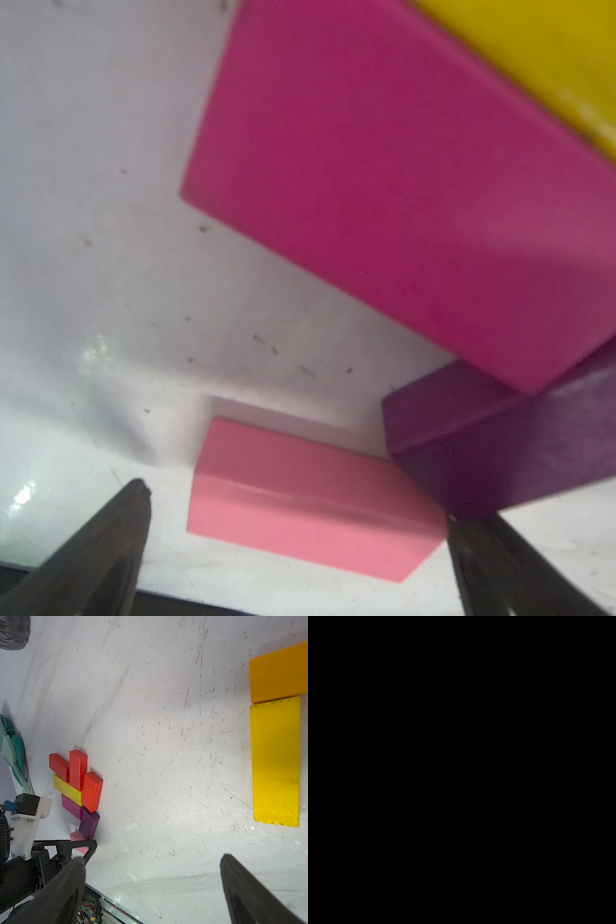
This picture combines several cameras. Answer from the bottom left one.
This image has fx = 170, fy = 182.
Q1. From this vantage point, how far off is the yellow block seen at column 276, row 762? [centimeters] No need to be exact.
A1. 13 centimeters.

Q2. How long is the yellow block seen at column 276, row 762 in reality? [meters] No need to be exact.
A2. 0.09 meters.

